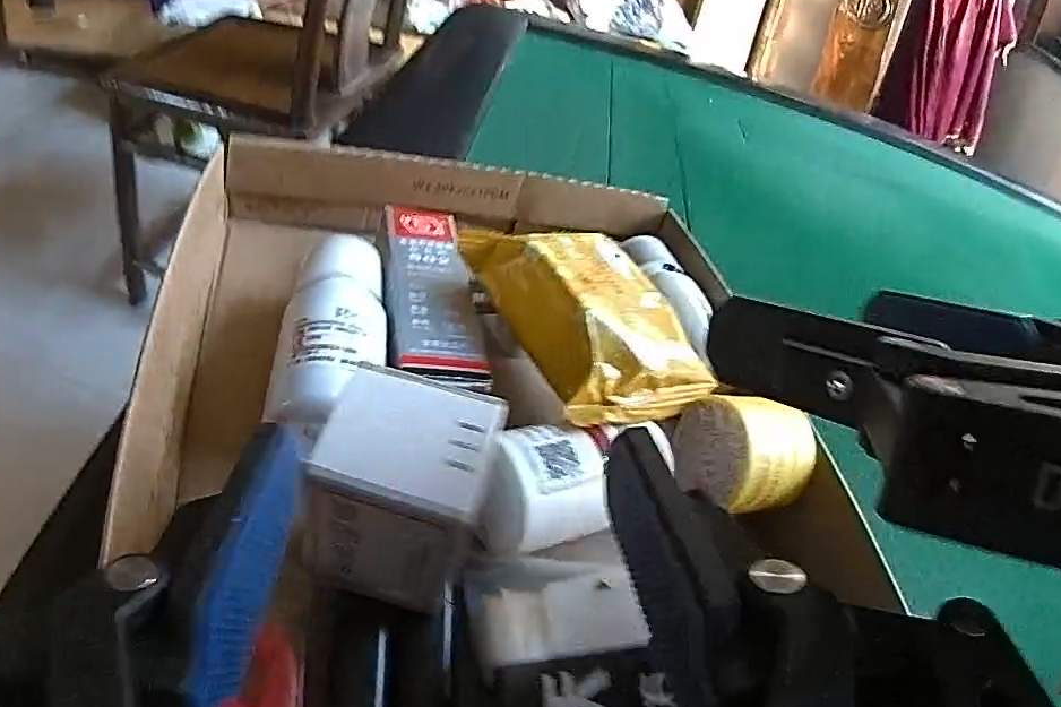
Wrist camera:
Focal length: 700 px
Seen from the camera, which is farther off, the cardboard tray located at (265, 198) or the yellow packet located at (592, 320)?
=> the cardboard tray
